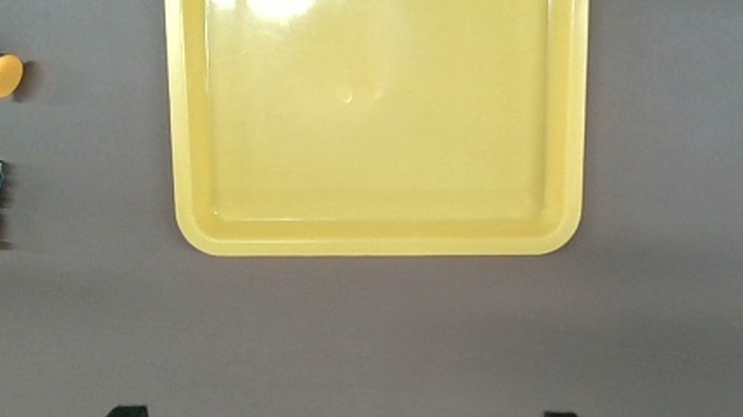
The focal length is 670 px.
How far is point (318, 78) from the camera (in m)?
0.559
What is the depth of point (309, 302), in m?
0.584
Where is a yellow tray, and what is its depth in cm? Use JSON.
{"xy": [378, 78], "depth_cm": 55.9}
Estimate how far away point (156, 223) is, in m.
0.577
